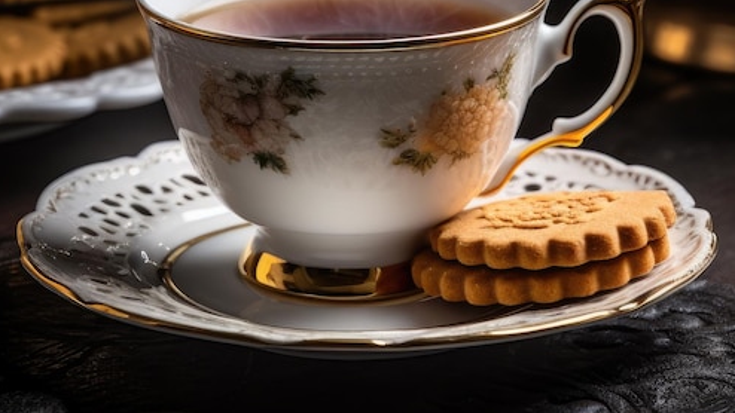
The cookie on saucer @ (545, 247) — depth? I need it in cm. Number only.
49.3
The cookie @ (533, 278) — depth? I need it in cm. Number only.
49.6
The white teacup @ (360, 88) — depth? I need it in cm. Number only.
50.4
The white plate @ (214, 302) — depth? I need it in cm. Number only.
51.8
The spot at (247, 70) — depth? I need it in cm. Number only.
50.9
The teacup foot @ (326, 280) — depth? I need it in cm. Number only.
52.7
